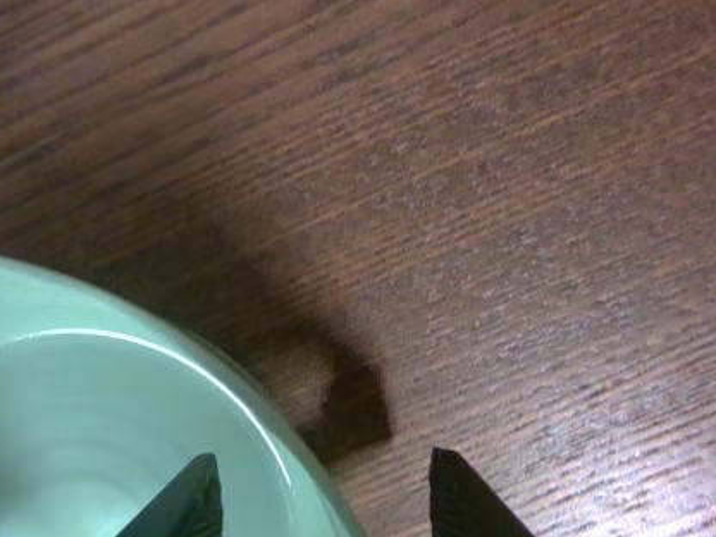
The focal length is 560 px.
How much distance separates the camera from point x=157, y=384?
a) 18.3 centimetres b) 10.5 centimetres c) 31.7 centimetres d) 55.1 centimetres
b)
How much distance separates the camera from point x=73, y=339?
a) 2.5 centimetres b) 1.2 centimetres c) 10.3 centimetres d) 5.1 centimetres
c)
How much distance separates the camera from point x=699, y=222?
a) 11.2 centimetres b) 3.2 centimetres c) 7.4 centimetres d) 4.9 centimetres
a)
